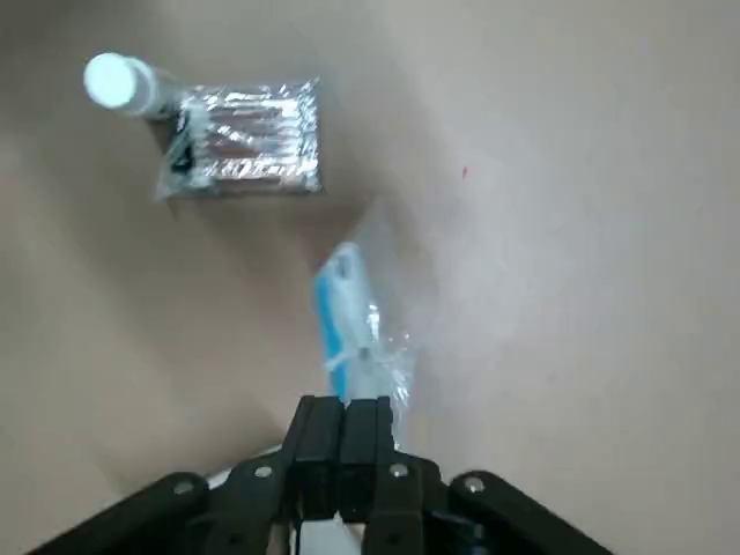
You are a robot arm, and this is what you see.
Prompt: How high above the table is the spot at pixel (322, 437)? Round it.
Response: about 21cm

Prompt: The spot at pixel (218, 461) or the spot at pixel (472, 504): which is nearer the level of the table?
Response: the spot at pixel (218, 461)

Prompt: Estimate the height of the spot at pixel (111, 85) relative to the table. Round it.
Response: about 6cm

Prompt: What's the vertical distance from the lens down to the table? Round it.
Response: about 31cm

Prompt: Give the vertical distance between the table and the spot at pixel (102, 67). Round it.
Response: about 6cm

